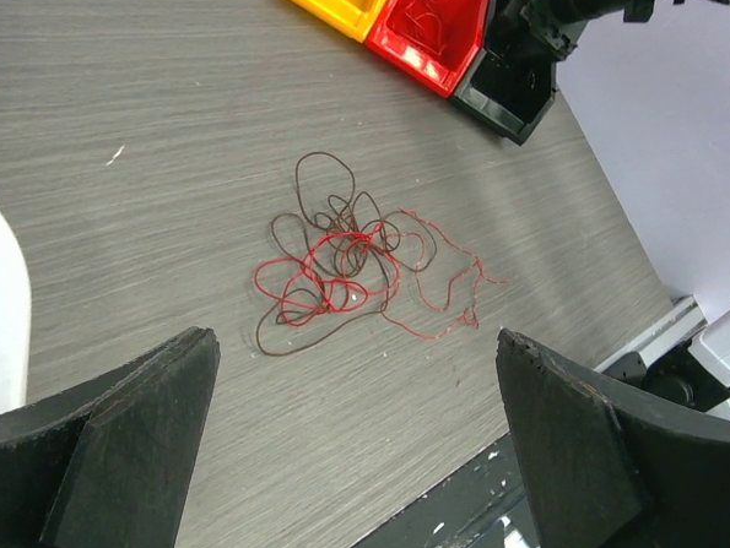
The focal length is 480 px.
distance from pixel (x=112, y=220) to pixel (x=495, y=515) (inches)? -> Approx. 17 inches
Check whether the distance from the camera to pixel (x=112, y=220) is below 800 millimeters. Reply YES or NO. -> YES
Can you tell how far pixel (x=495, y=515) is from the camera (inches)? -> Approx. 18 inches
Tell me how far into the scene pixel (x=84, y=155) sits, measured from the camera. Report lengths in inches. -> Approx. 15 inches
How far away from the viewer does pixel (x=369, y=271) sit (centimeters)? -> Approx. 48 centimeters
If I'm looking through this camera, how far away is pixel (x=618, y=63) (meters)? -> Approx. 0.73 meters
